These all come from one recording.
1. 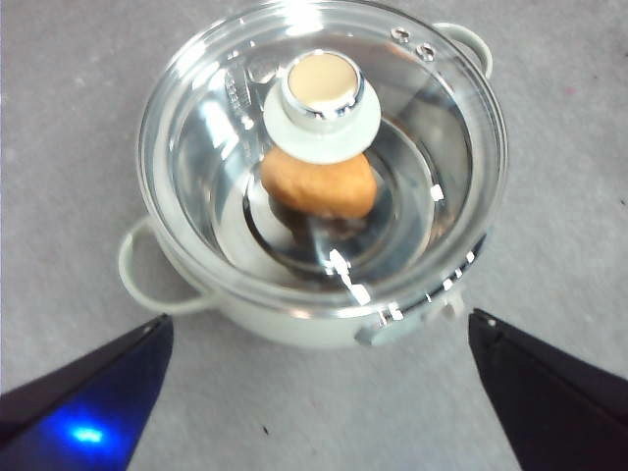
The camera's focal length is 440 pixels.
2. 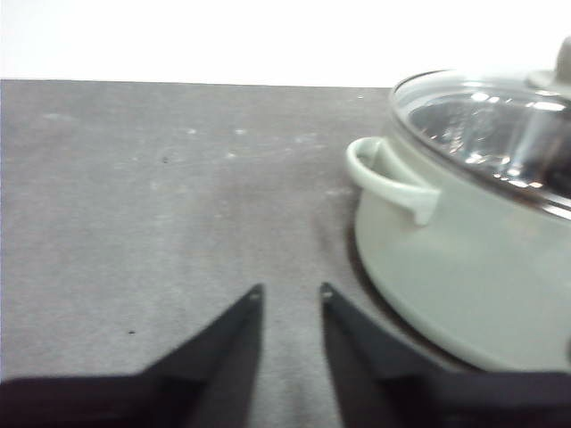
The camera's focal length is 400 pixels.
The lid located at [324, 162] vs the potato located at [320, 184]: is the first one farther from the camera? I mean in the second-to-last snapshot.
no
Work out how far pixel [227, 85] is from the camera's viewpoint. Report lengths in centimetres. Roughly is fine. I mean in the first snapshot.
34 centimetres
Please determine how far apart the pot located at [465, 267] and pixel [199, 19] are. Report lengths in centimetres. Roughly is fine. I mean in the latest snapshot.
62 centimetres
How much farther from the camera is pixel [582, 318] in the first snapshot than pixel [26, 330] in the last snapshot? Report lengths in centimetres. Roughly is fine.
12 centimetres
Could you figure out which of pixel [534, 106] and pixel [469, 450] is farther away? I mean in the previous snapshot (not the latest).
pixel [534, 106]
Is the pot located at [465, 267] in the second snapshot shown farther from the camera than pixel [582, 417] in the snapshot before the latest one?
yes
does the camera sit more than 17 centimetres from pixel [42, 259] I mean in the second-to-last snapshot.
yes
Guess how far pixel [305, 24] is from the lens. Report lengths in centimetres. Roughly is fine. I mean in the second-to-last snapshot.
33 centimetres
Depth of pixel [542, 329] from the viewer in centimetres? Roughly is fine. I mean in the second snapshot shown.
22 centimetres
